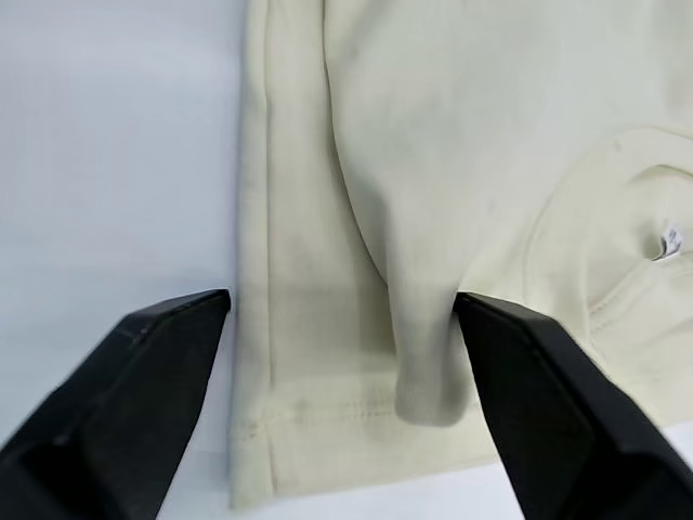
The distance between the lens and the surface at (252, 78) is 3.7 in.
Of the surface at (383, 199) and the surface at (624, 197), the camera is farther from the surface at (624, 197).
The camera is separated from the surface at (462, 347) by 3.6 in.
The range from the camera to the surface at (274, 316) is 3.7 in.
Along the camera's viewing axis, the surface at (389, 490) is 4.0 in out.
From the viewpoint of this photo, the surface at (279, 268) is 3.7 in away.
The vector from the surface at (383, 199) to the surface at (274, 316) has a length of 1.8 in.
